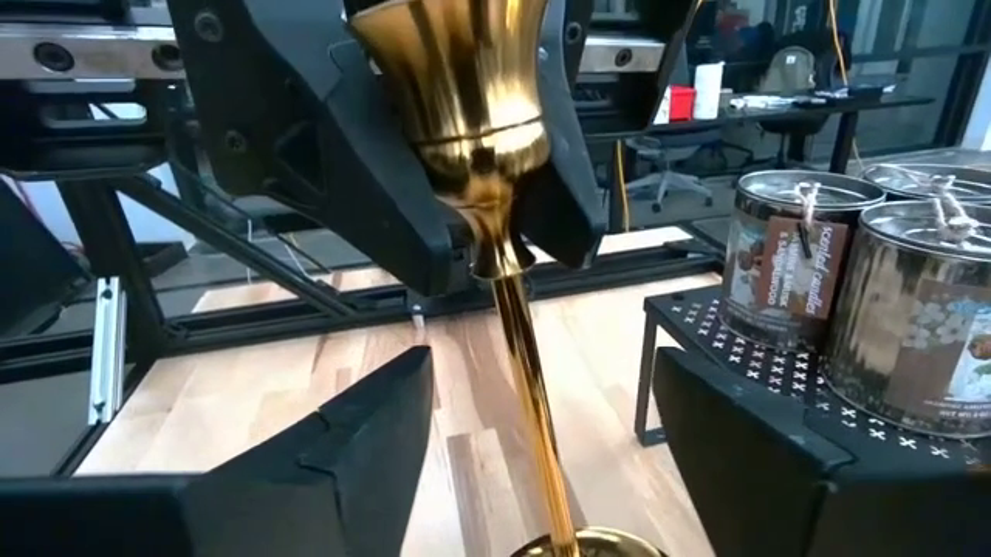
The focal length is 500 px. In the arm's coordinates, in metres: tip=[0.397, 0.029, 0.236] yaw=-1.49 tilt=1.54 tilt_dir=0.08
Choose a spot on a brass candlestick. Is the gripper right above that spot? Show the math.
Brass candlestick: at (452, 47)
Where the gripper would land: (555, 365)
Gap right in the picture ≈ -0.013 m
Gap up in the picture ≈ -0.010 m (as if seen from straight overhead; perspective puts the point's pixel above the landing spot)
Picture right, in the arm's axes = (cos(yaw), sin(yaw)) = (cos(-1.49), sin(-1.49)) = (0.081, -0.997)
Picture up, in the arm's axes = (-sin(yaw), cos(yaw)) = (0.997, 0.081)
Move = gap right × picture right + gap up × picture up = -0.013 × (0.081, -0.997) + (-0.010) × (0.997, 0.081) = (-0.011, 0.012) m
New position = tip + move = (0.397, 0.029) + (-0.011, 0.012) = (0.386, 0.041) m
Distance to move = √((-0.011)² + 0.012²) = 0.016 m
Lined up (within 0.02 m)? 0.016 < 0.02, so yes
